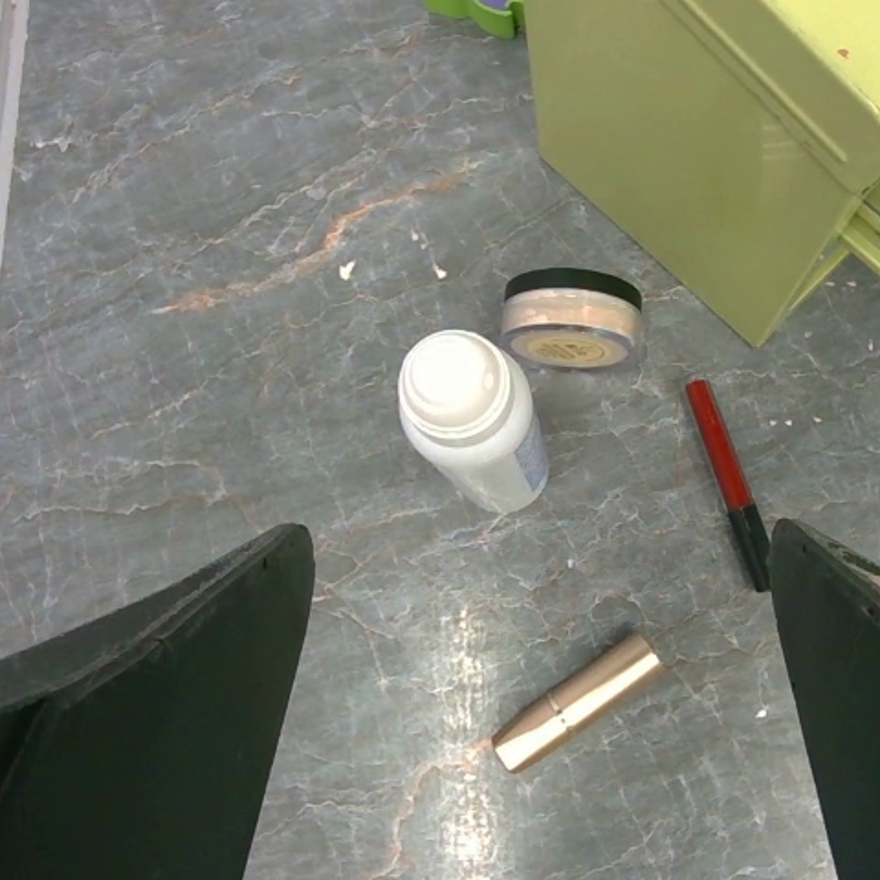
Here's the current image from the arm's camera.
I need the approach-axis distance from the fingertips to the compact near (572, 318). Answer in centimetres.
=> 16.6 cm
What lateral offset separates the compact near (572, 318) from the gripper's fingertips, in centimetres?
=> Right: 1.3 cm
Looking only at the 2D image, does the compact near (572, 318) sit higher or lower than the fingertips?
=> Higher
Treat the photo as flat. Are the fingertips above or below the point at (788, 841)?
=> Above
